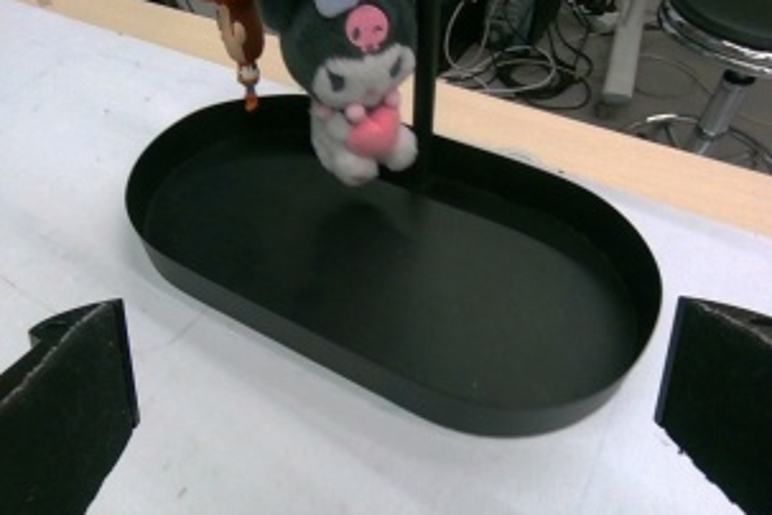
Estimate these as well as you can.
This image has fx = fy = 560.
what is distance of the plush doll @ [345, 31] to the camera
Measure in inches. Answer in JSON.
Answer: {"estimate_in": 9.5}
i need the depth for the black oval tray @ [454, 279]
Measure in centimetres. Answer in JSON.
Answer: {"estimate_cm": 30.2}
